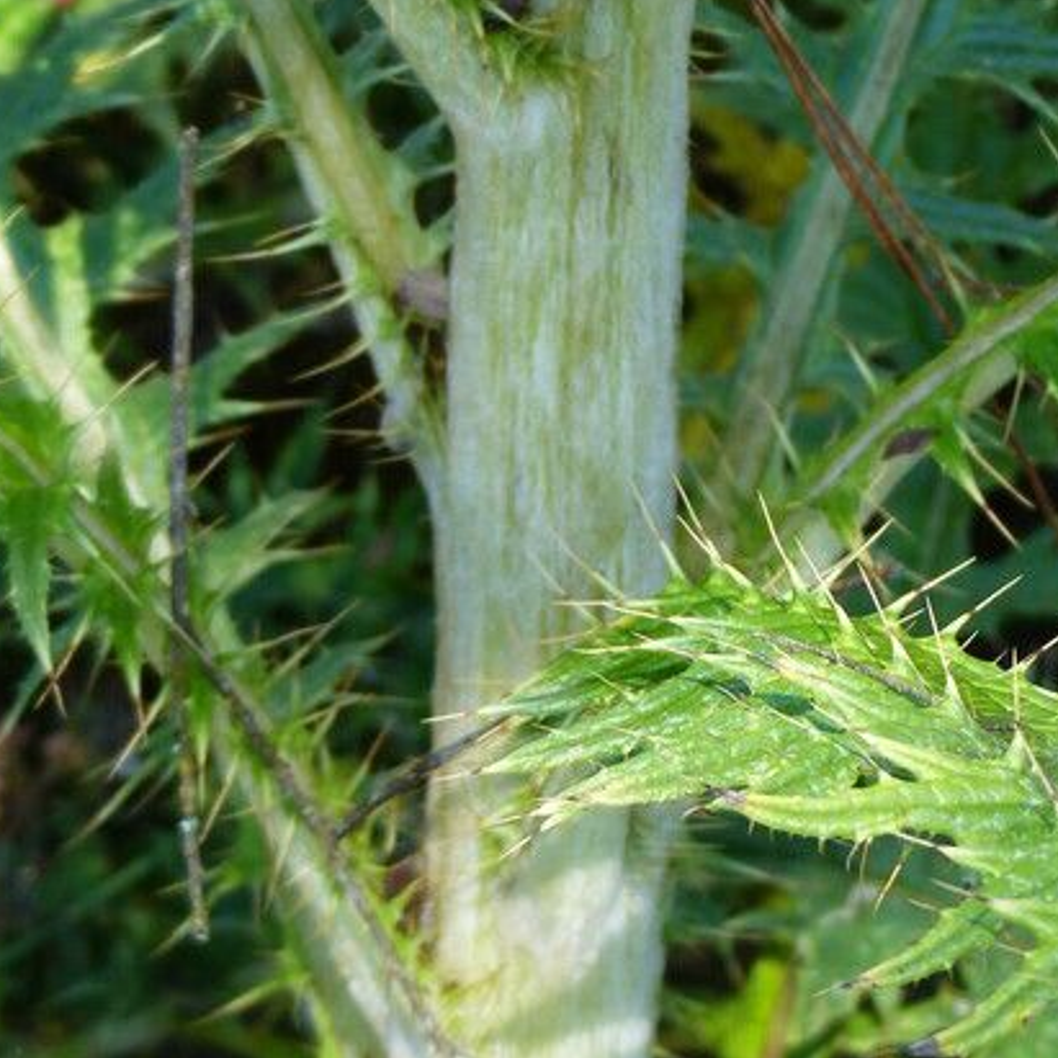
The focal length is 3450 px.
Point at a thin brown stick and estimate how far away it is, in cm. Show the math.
Pixel: (178, 513)
Edges: (186, 127), (194, 938)
Size in pixels = sqrt((194 - 186)**2 + (938 - 127)**2) = 811 px
Real size ~ 11.0 cm
Distance from the camera = focal length * real size / size in pixels = 3450 * 11.0 / 811 = 46.8 cm
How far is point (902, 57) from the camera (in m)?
0.54
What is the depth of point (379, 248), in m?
0.46
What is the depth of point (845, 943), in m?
0.61
